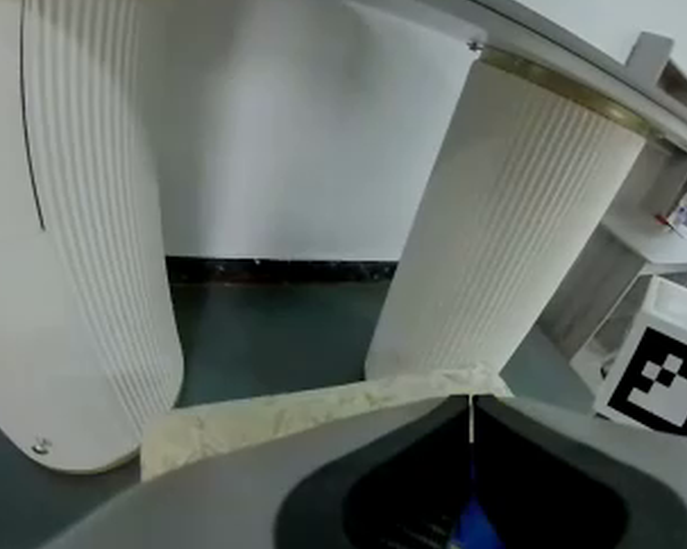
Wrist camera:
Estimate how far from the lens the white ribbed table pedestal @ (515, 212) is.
40.7 cm from the camera.
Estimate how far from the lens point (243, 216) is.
85.9 cm from the camera.
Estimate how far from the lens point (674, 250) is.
83.1 cm from the camera.
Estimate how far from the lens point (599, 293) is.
87.6 cm from the camera.
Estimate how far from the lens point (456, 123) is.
43.9 cm from the camera.
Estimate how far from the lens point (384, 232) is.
97.9 cm from the camera.
